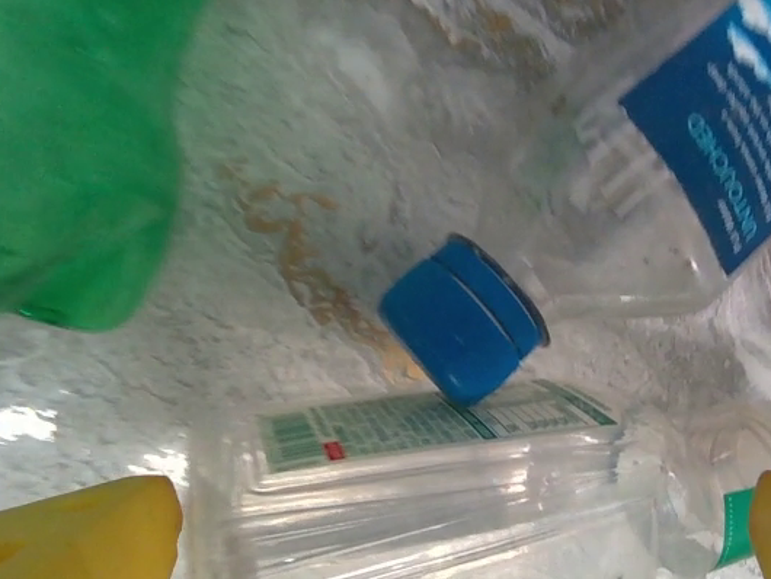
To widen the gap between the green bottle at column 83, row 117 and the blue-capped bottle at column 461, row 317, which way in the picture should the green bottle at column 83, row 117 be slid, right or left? Left
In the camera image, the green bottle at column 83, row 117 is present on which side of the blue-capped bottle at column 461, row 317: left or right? Left
